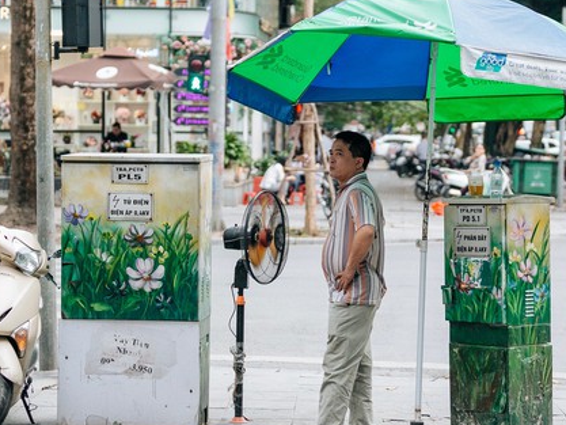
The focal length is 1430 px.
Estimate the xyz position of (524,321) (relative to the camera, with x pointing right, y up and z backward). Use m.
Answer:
(1.27, -0.57, -7.48)

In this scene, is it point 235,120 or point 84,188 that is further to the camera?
point 235,120

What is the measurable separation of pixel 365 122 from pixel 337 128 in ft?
5.38

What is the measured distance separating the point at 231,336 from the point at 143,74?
16.0 meters

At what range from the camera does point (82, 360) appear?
7.99 m

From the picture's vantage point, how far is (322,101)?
8794mm

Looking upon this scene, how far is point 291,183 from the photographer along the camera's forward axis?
103ft

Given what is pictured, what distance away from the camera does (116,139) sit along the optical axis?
29.9 m

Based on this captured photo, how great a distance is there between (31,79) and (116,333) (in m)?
15.0

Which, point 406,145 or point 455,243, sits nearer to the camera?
point 455,243

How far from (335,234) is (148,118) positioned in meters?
26.5

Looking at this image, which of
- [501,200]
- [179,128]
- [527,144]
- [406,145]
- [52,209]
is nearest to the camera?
[501,200]

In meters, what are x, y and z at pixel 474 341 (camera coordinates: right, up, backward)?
(1.01, -0.68, -7.53)

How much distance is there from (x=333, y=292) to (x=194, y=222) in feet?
3.15

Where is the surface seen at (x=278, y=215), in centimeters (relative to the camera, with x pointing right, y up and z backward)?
(-2, -2, -794)

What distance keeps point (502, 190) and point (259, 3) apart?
3167 centimetres

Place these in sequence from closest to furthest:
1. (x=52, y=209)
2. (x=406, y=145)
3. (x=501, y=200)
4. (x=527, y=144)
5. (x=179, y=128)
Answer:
(x=501, y=200)
(x=52, y=209)
(x=179, y=128)
(x=527, y=144)
(x=406, y=145)

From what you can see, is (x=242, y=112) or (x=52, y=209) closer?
(x=52, y=209)

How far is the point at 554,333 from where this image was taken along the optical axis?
12.8 metres

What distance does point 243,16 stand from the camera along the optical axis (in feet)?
112

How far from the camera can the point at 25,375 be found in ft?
25.9

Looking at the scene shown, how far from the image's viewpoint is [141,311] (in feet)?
26.0

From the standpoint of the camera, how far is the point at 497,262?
738cm
